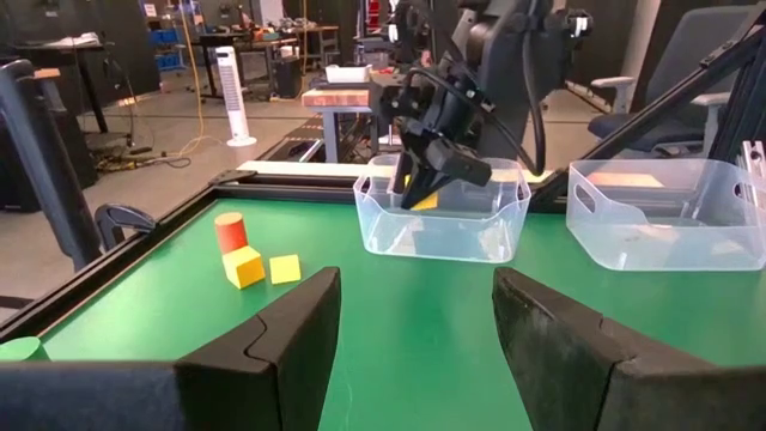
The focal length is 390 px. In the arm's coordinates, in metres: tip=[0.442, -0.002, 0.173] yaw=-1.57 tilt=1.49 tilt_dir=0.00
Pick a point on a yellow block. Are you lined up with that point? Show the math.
Yellow block: pixel (243, 261)
Going straight down, the gripper lands: below the image
Gap right in the image ≈ -0.162 m
Gap up in the image ≈ 0.254 m
Image right, in the arm's axes = (cos(yaw), sin(yaw)) = (cos(-1.57), sin(-1.57)) = (0.001, -1.000)
Image up, in the arm's axes = (-sin(yaw), cos(yaw)) = (1.000, 0.001)
Move = gap right × image right + gap up × image up = -0.162 × (0.001, -1.000) + 0.254 × (1.000, 0.001) = (0.254, 0.162) m
Target = tip + move = (0.442, -0.002) + (0.254, 0.162) = (0.696, 0.160) m
Length of the move = √(0.254² + 0.162²) = 0.301 m
Lined up (within 0.02 m)? 0.301 ≥ 0.02, so no
